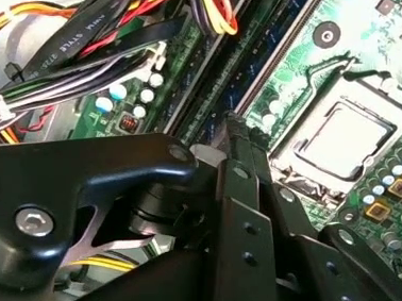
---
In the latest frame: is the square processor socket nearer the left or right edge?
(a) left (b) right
(b)
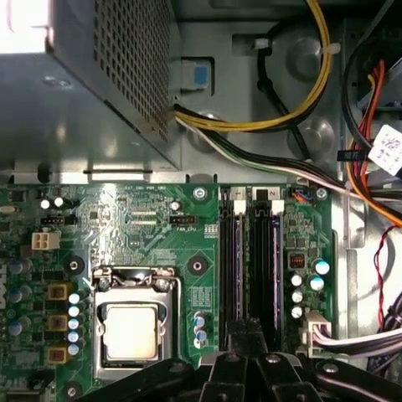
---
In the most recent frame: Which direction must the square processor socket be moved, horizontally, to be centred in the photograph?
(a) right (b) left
(a)
